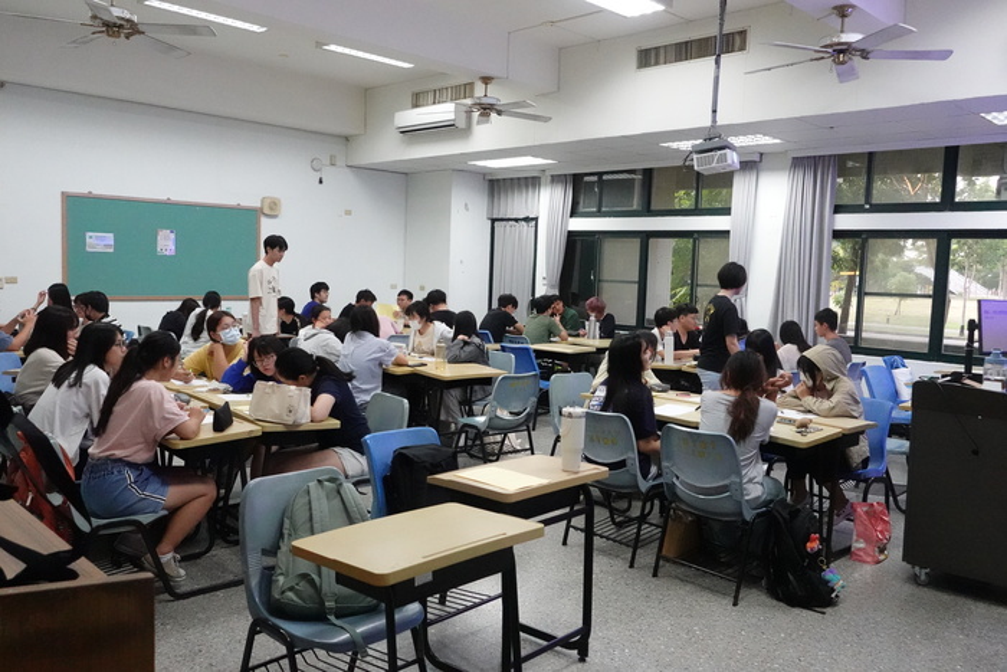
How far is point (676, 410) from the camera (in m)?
4.691
